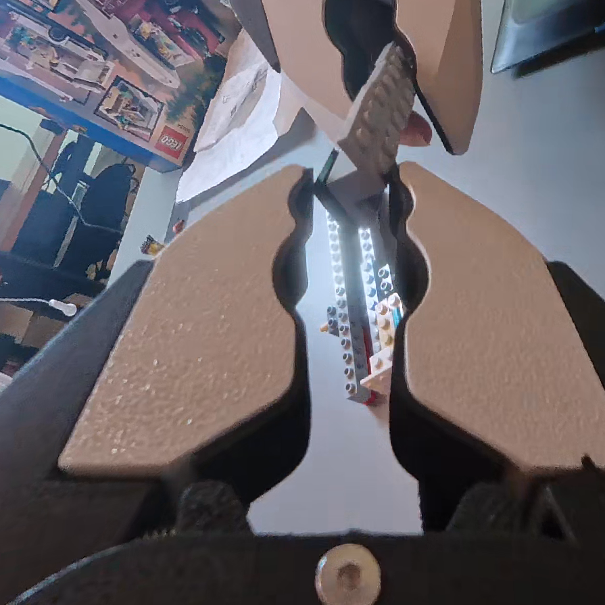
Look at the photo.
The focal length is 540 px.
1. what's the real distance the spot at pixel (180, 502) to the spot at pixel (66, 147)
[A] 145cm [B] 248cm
B
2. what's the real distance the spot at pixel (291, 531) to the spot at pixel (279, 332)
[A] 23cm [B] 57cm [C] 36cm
A
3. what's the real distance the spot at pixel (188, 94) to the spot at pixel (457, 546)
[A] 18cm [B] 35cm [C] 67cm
C
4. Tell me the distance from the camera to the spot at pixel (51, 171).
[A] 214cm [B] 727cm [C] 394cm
A
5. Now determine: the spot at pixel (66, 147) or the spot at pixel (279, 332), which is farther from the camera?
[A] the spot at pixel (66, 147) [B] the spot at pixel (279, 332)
A
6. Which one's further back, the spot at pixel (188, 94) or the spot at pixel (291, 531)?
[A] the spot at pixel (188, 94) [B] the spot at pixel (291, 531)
A
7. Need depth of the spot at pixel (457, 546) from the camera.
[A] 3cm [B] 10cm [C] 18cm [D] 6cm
D
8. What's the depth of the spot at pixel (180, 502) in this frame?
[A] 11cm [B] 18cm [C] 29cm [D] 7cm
D
